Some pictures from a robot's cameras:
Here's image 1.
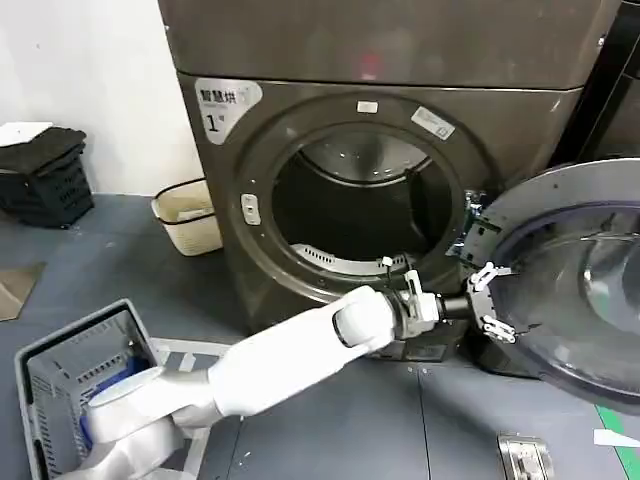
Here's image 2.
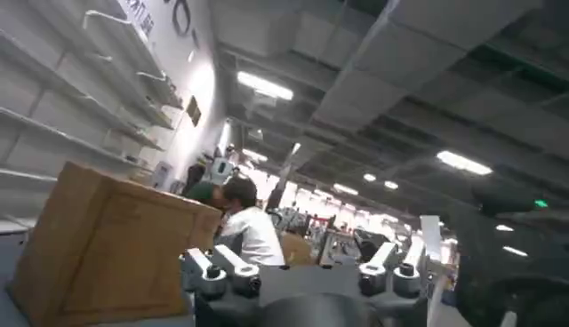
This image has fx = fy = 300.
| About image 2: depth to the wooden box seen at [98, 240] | 1.2 m. |
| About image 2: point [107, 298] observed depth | 1.3 m. |
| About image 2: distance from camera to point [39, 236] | 1.3 m. |
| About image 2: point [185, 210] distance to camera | 1.6 m. |
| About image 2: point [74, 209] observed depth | 1.2 m. |
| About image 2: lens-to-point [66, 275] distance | 1.2 m. |
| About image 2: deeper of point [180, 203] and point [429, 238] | Point [429, 238]. |
